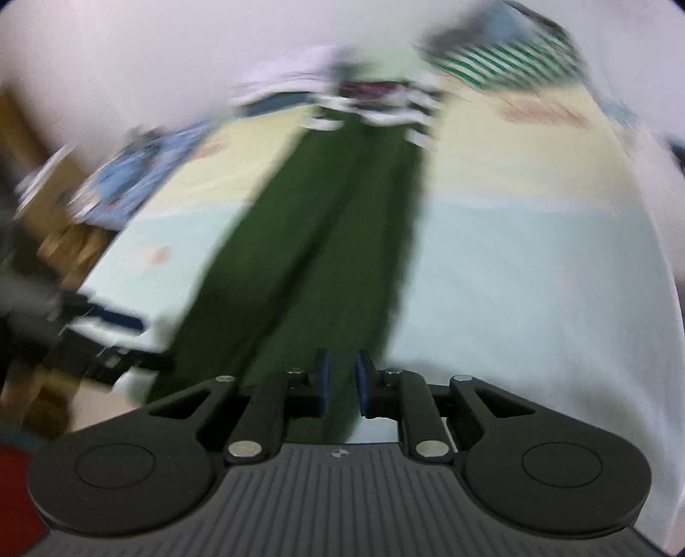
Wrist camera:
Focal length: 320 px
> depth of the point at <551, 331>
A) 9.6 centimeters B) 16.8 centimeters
B
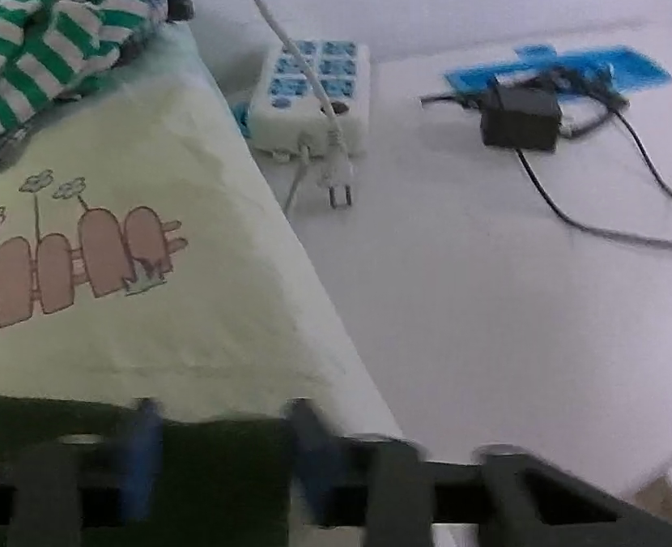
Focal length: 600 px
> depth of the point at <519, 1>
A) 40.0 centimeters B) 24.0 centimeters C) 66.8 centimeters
C
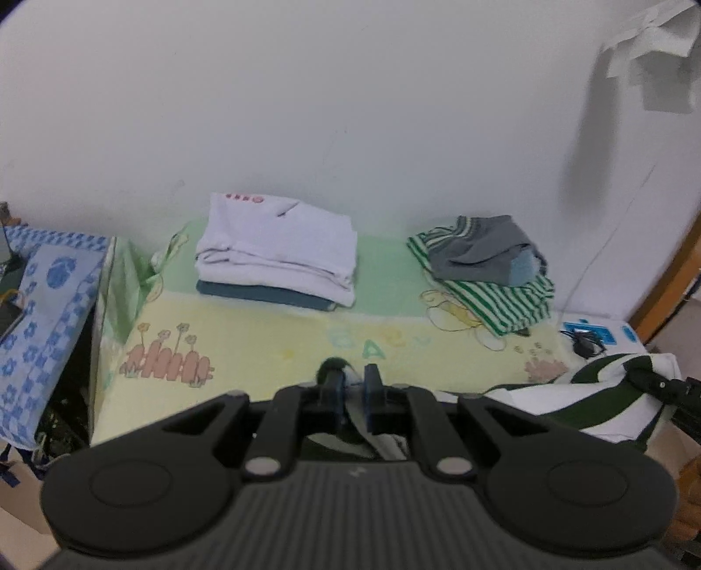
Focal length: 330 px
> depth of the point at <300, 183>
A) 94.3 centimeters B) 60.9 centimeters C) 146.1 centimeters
B
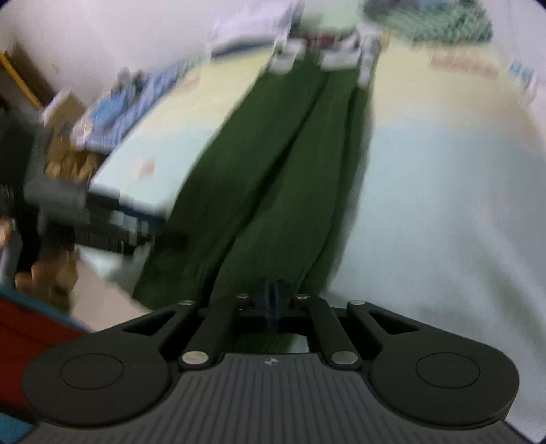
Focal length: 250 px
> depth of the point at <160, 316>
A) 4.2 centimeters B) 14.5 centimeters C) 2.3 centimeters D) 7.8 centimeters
D
